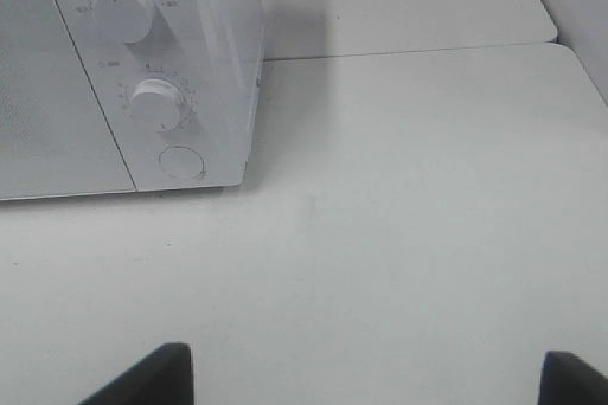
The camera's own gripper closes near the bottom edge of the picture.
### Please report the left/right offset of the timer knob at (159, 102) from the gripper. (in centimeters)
14.7cm to the left

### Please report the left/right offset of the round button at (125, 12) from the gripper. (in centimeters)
15.2cm to the left

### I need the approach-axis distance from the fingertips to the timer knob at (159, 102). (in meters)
0.340m

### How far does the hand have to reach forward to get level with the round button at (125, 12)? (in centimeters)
31.2cm

